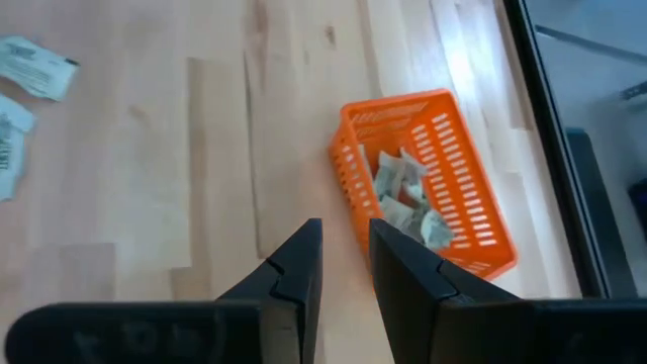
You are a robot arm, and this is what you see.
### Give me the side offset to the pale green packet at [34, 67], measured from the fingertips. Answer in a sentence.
Seen from the wrist camera, the pale green packet at [34, 67] is offset from the fingertips by 187 mm left.

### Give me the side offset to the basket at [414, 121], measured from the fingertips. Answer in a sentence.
Seen from the wrist camera, the basket is offset from the fingertips by 75 mm right.

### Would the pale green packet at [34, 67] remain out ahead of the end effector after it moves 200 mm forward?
no

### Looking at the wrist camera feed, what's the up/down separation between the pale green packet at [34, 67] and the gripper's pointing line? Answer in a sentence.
In the wrist camera image, the vertical offset of the pale green packet at [34, 67] from the gripper's pointing line is 50 mm up.

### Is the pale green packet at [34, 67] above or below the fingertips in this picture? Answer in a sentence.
The pale green packet at [34, 67] appears above the fingertips in the picture.

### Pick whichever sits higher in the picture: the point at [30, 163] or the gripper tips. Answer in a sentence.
The point at [30, 163] is higher in the picture.

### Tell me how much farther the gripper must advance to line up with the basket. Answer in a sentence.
Counting only the direction the gripper points, the basket is ahead of the jaw tips by 206 mm.

